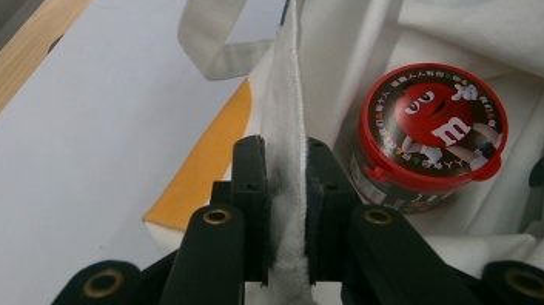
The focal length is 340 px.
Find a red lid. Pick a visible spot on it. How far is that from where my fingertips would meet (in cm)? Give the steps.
Where the fingertips would meet: at (272, 166), depth ≈ 11.4 cm
Red lid: at (432, 117), depth ≈ 15.6 cm
Forward = object depth - fingertip depth = 15.6 - 11.4 = 4.2 cm
Right of the fingertips ≈ 7.9 cm
Down from the fingertips ≈ -2.0 cm
Total distance = sqrt(forward^2 + right^2 + down^2) = sqrt(4.2^2 + 7.9^2 + (-2.0)^2) = 9.2 cm
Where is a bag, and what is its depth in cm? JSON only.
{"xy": [381, 16], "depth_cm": 17.7}
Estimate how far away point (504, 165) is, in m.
0.207
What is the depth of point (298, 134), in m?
0.090
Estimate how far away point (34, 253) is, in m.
0.252
